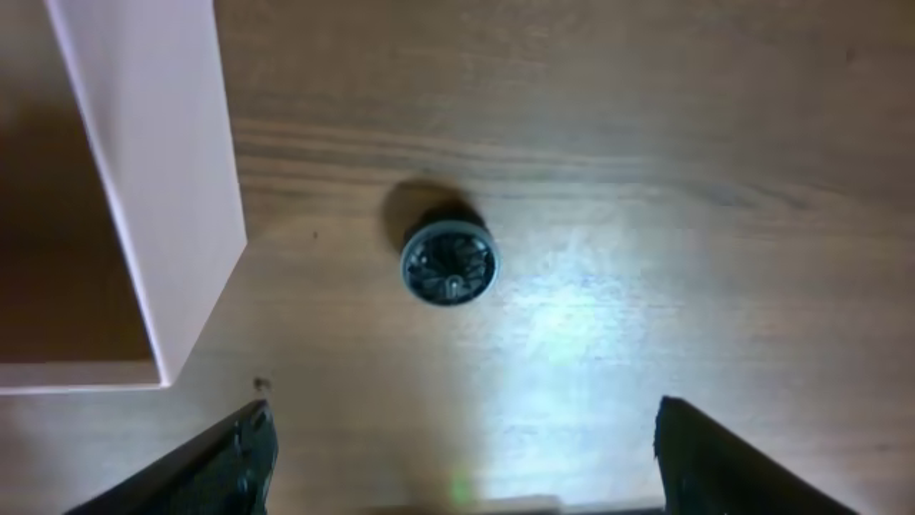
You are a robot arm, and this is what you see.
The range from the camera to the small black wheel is 237 millimeters.
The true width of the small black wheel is 51 millimeters.
